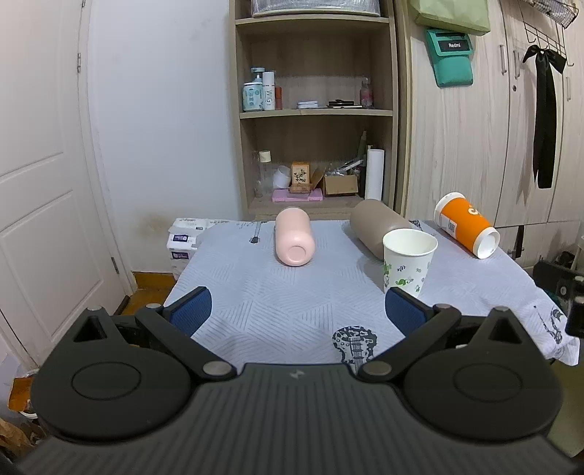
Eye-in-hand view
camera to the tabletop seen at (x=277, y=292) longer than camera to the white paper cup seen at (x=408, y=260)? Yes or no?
yes
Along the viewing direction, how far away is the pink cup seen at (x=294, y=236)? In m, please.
Estimated at 0.400 m.
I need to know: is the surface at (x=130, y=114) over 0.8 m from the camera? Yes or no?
yes
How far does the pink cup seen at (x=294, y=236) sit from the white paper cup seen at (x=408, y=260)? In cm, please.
About 17.0 cm, straight-line.
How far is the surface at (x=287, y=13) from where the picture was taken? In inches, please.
The surface at (x=287, y=13) sits about 24.1 in away.
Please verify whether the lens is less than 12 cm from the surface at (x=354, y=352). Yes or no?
no
